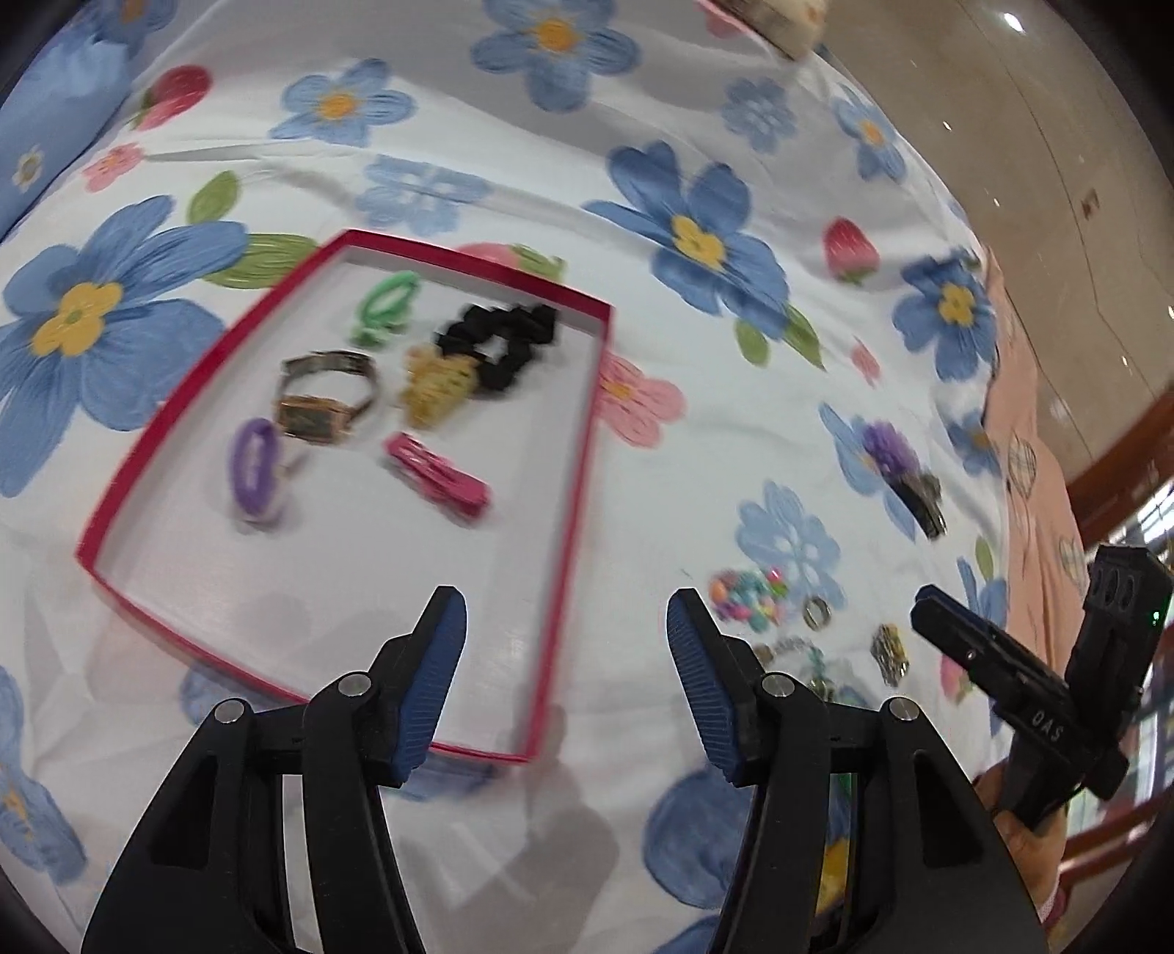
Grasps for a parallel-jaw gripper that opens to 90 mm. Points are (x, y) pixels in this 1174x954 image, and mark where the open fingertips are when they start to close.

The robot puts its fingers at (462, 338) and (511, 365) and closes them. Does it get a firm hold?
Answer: No

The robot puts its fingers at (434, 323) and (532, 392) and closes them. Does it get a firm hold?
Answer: Yes

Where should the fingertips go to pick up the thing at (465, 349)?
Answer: [[425, 331], [525, 399]]

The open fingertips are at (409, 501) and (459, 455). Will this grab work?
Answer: Yes

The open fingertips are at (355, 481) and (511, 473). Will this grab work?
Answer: No

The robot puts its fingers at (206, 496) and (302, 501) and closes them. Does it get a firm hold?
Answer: Yes

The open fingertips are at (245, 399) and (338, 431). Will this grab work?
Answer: No

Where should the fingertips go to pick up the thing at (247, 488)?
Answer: [[216, 475], [298, 473]]

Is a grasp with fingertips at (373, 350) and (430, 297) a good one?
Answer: No

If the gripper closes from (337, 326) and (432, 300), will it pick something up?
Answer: Yes

